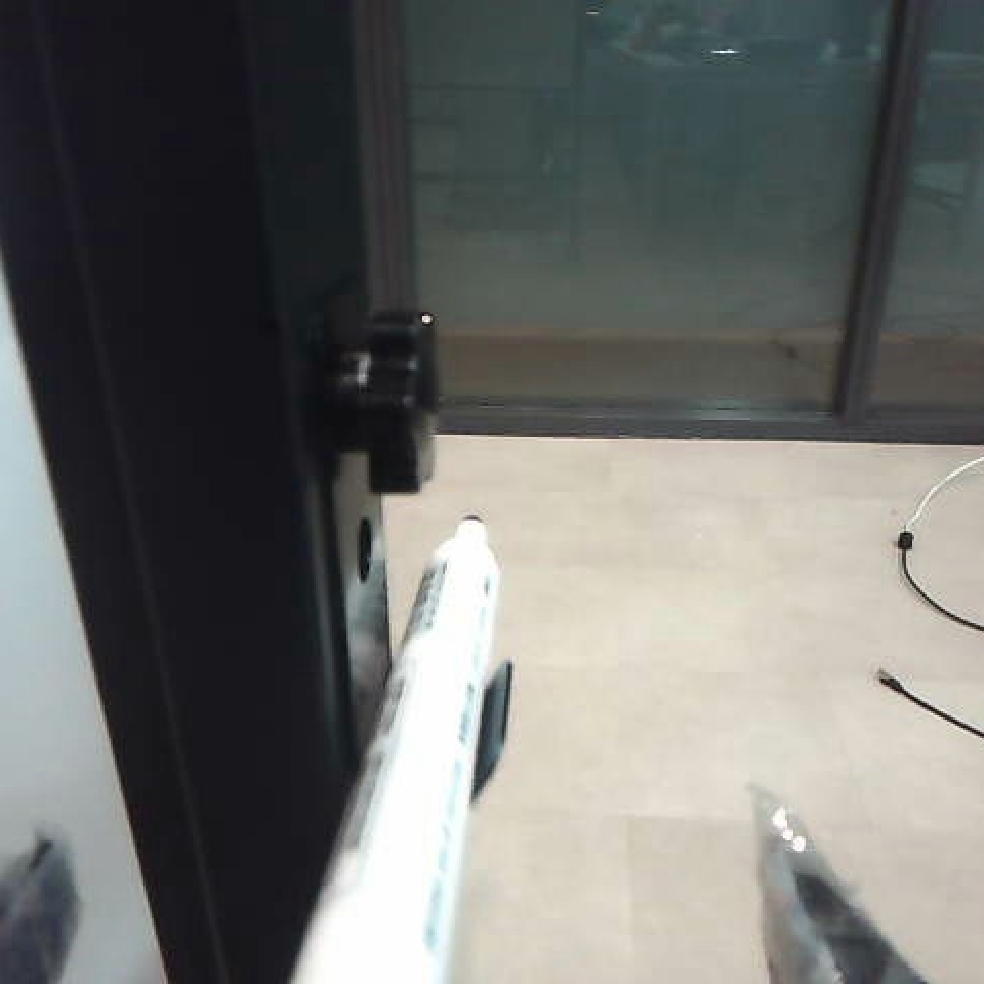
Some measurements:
Judging by the camera view, is the small dark holder at <488, 722> farther away than 1 inch from the gripper's fingertips, straight-line?
A. No
B. Yes
B. Yes
If the pen at <417, 769> had to go to where the black knob at <382, 392> is, what would the move be in the camera's left/right, up/down and forward/back directions?
A. left by 0.1 inches, then up by 1.9 inches, then back by 0.5 inches
B. left by 0.1 inches, then down by 1.9 inches, then back by 0.5 inches
A. left by 0.1 inches, then up by 1.9 inches, then back by 0.5 inches
